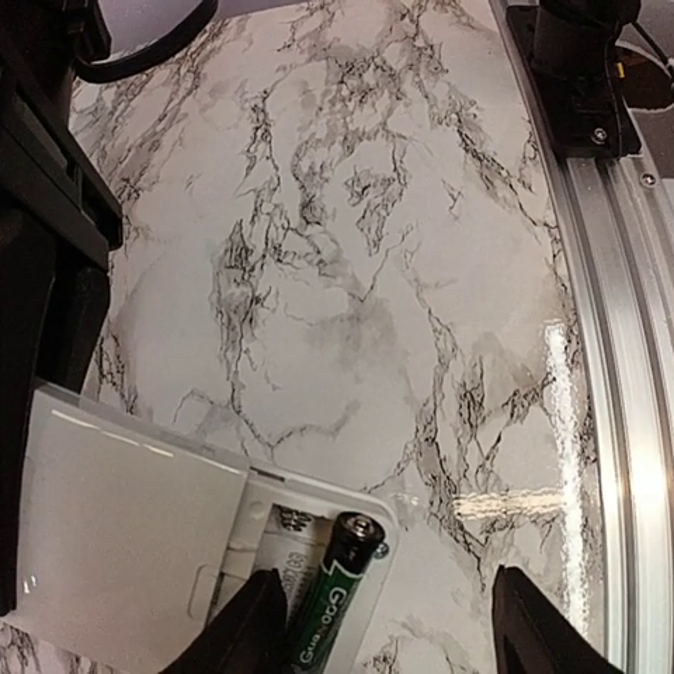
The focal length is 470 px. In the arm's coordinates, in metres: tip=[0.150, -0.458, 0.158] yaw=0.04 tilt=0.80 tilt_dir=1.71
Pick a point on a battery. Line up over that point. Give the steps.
Battery: at (355, 537)
Going straight down, the gripper lands at: (387, 593)
Gap right in the picture ≈ -0.003 m
Gap up in the picture ≈ 0.013 m
Picture right, in the arm's axes = (cos(yaw), sin(yaw)) = (cos(0.04), sin(0.04)) = (0.999, 0.040)
Picture up, in the arm's axes = (-sin(yaw), cos(yaw)) = (-0.040, 0.999)
Move = gap right × picture right + gap up × picture up = -0.003 × (0.999, 0.040) + 0.013 × (-0.040, 0.999) = (-0.004, 0.013) m
New position = tip + move = (0.150, -0.458) + (-0.004, 0.013) = (0.146, -0.445) m
Length of the move = √((-0.004)² + 0.013²) = 0.014 m
Lined up before the move (within 0.02 m)? 0.014 < 0.02, so yes
